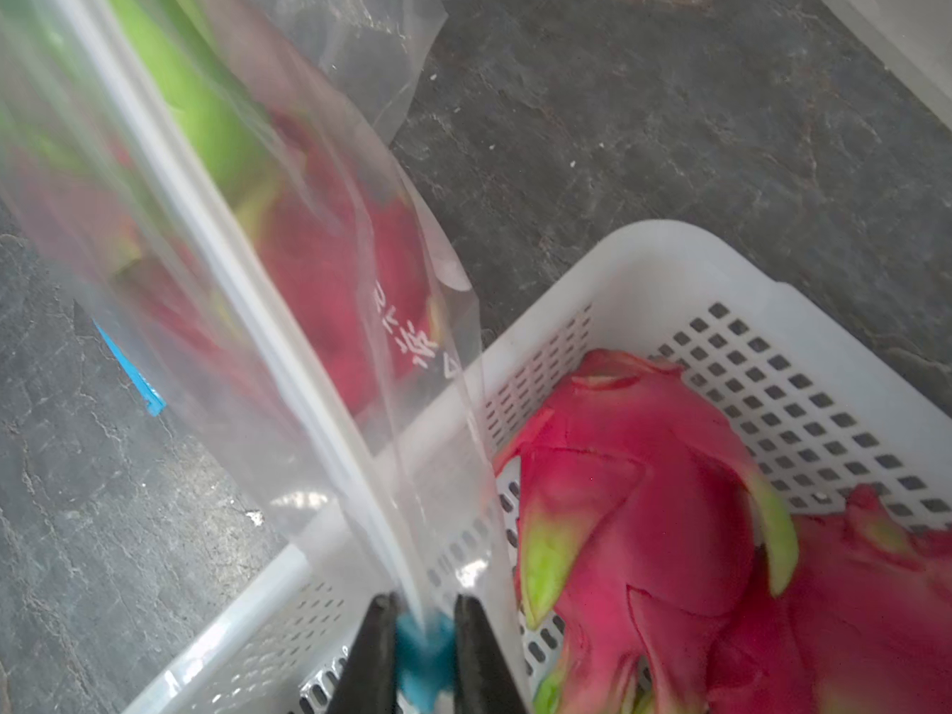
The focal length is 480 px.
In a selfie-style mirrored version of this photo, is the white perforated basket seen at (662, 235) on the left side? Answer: yes
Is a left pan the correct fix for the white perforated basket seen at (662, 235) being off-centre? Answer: no
